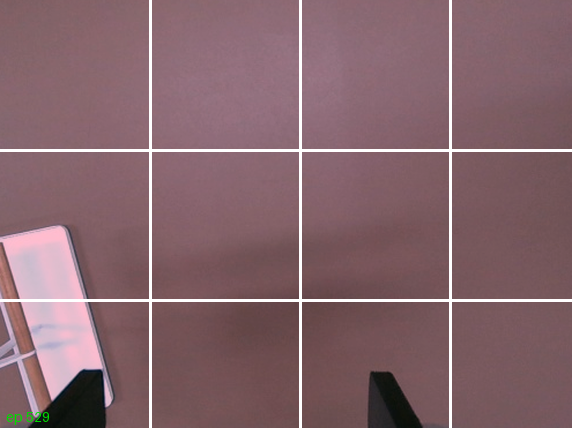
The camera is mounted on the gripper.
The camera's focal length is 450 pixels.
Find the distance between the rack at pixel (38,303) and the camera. roughly 21.3 inches
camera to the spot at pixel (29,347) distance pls roughly 18.0 inches
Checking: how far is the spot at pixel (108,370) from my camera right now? roughly 22.0 inches
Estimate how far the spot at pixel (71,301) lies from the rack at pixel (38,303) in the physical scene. roughly 1.6 inches
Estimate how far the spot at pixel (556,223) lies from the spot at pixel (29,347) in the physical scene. roughly 23.9 inches
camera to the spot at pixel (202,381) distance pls roughly 22.1 inches
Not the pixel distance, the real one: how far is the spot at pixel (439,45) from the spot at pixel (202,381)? roughly 19.3 inches
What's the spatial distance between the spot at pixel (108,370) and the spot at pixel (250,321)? roughly 7.7 inches
